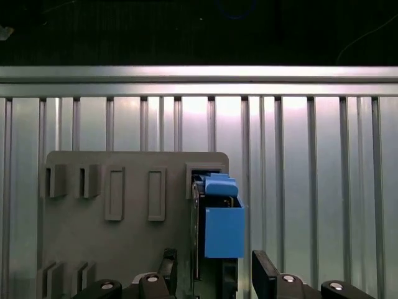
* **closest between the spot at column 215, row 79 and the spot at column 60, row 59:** the spot at column 215, row 79
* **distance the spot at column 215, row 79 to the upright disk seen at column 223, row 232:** 8 inches
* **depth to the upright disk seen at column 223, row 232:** 5 inches
